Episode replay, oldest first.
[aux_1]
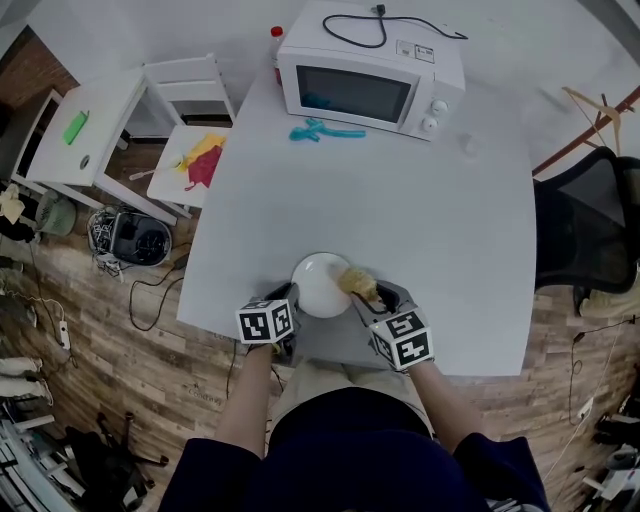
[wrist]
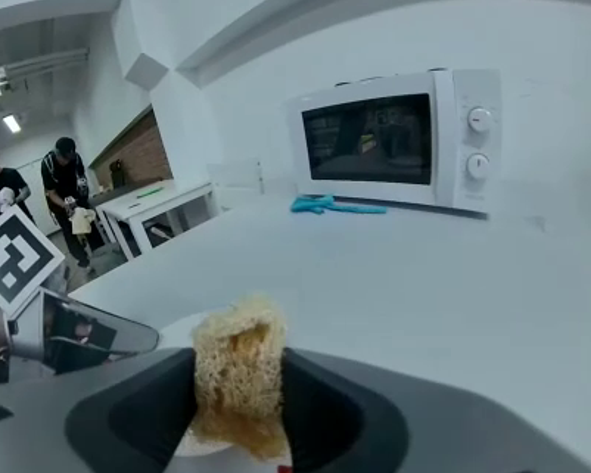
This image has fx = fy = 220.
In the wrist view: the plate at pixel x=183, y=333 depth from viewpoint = 21.5 centimetres
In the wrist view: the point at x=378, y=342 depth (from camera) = 20.5 centimetres
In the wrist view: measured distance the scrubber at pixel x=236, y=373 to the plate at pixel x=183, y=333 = 17.3 centimetres
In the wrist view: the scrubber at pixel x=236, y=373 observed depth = 8.3 centimetres
